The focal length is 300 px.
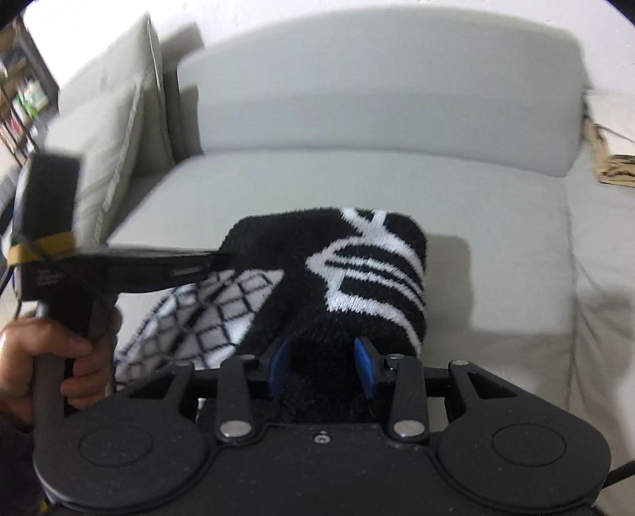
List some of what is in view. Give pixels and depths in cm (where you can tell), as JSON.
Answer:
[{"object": "sweater", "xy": [357, 262], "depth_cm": 19.8}, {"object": "shelf", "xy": [20, 99]}]

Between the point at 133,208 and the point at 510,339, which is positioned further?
the point at 133,208

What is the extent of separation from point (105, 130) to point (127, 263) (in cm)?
60.6

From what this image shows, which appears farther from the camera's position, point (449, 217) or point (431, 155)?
point (431, 155)

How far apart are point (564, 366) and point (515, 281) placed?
108 millimetres

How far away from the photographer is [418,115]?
1.381 feet

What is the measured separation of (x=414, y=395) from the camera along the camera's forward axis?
0.071 metres

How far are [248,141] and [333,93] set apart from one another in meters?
0.224

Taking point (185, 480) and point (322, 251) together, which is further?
point (322, 251)

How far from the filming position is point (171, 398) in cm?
6.4

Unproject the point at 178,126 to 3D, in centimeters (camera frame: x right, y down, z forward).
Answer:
(-38.6, -38.7, 64.2)

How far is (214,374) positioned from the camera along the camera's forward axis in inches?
3.38

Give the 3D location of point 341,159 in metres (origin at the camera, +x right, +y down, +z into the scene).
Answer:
(0.027, -0.191, 0.468)

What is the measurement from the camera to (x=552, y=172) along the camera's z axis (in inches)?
14.07

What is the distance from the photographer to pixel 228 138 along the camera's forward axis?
1.971ft

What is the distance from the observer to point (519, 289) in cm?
26.6

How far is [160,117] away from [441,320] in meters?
0.743

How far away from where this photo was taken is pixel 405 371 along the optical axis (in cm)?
8.4
